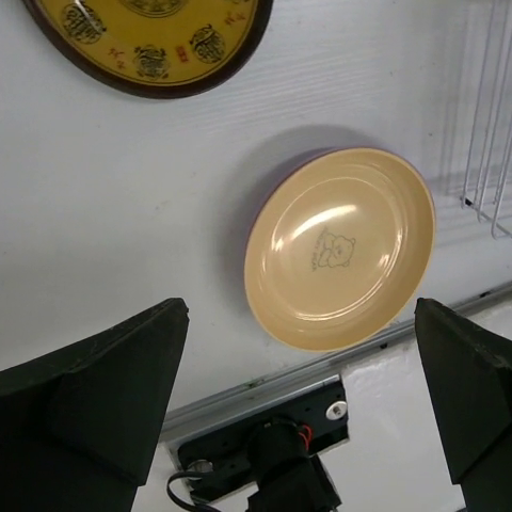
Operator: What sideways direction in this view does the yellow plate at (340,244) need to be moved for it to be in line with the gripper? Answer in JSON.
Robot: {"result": "left"}
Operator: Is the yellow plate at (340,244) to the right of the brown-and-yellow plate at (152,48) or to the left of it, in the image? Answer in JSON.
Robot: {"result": "right"}
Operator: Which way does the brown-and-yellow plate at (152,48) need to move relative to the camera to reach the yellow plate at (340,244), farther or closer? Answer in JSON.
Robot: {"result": "farther"}
